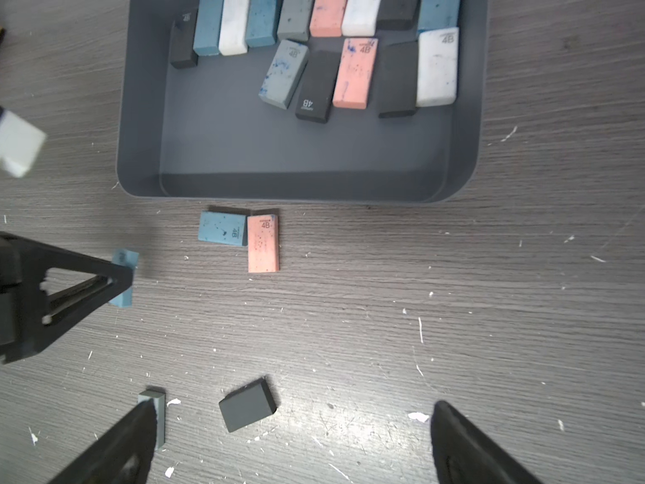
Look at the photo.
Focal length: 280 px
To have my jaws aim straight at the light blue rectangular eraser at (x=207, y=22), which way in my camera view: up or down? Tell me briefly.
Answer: Should be up.
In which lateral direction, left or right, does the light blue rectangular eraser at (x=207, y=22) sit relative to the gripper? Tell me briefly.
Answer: Pretty sure it's left.
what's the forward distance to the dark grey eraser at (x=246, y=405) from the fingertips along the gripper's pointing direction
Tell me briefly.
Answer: About 0.090 meters.
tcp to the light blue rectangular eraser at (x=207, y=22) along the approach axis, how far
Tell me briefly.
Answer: Roughly 0.244 meters ahead of the tips.
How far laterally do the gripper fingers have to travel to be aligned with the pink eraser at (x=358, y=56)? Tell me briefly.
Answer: Roughly 0.041 meters right.
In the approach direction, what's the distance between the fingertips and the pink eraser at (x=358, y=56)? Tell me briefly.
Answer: 0.183 meters forward.
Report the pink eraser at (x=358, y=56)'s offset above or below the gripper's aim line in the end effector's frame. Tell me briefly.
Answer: Just 0.116 meters up.
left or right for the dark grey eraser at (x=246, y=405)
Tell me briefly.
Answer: I'd say left.
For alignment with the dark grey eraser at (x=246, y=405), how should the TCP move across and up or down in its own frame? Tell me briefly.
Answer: The gripper should go 0.044 meters left and 0.118 meters down.
